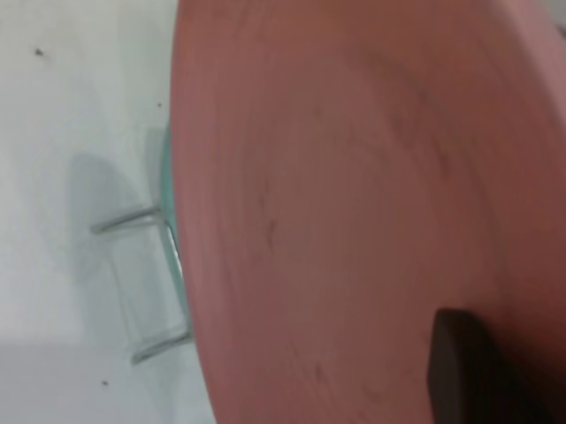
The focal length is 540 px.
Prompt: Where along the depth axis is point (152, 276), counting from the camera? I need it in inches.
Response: Maybe 14.2 in.

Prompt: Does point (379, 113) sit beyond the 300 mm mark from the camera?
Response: No

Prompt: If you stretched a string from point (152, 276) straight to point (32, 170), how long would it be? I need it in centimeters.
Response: Estimated: 10.0 cm.

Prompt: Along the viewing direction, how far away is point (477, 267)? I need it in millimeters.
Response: Roughly 131 mm from the viewpoint.

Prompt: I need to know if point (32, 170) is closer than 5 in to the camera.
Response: No

